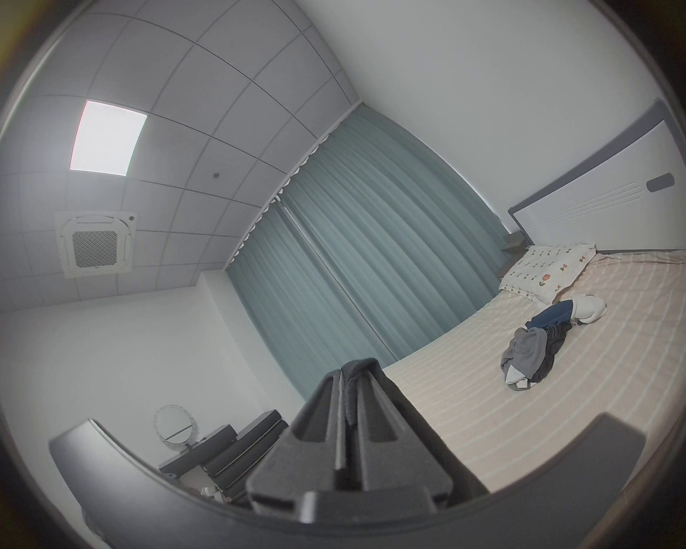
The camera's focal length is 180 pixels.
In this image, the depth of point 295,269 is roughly 2.36 m.
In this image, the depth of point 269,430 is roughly 1.87 m.
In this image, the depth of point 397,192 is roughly 1.78 m.
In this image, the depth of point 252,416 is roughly 2.09 m.
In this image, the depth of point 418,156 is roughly 1.65 m.
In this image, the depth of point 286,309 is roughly 2.47 m.
